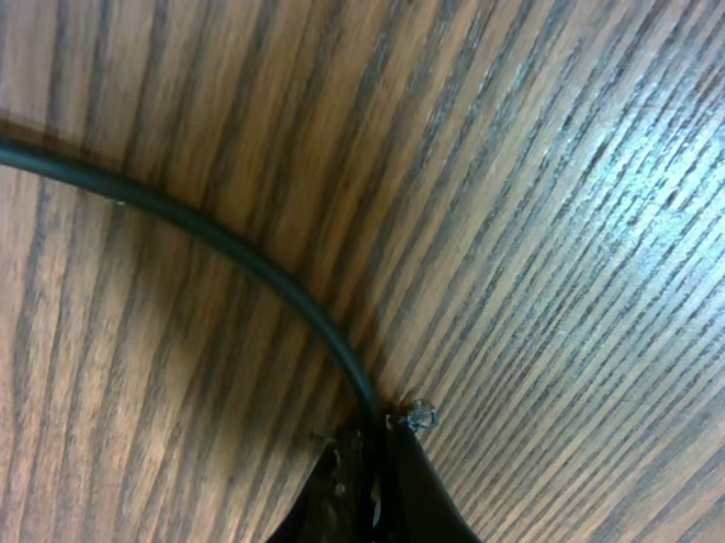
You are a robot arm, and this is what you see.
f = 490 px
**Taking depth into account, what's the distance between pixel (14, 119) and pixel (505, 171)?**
approximately 6.9 cm

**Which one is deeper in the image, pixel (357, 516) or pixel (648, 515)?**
pixel (648, 515)

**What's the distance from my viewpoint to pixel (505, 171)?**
approximately 7.0 cm

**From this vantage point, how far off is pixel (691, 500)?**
approximately 10.2 cm

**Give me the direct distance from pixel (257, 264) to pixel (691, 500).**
approximately 10.4 cm

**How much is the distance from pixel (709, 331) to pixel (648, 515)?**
approximately 5.0 cm

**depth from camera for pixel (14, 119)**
approximately 7.0 cm

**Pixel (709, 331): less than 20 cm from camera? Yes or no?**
yes

